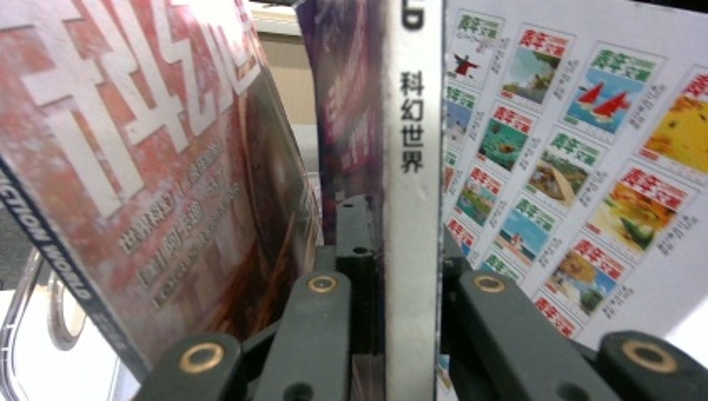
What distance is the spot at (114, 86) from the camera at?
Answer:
0.079 metres.
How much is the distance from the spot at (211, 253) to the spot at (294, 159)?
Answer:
0.119 metres.
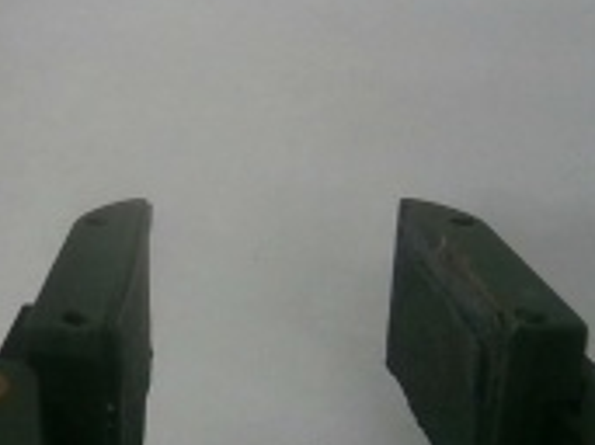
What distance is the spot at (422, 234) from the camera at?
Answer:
0.095 metres.
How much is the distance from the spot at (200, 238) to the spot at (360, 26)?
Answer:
0.061 metres.
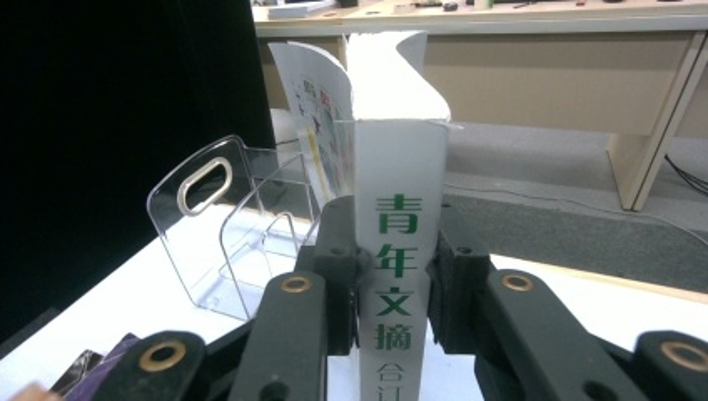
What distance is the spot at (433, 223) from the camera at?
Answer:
0.079 metres.
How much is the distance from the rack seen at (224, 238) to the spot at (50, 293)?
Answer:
1.246 metres.
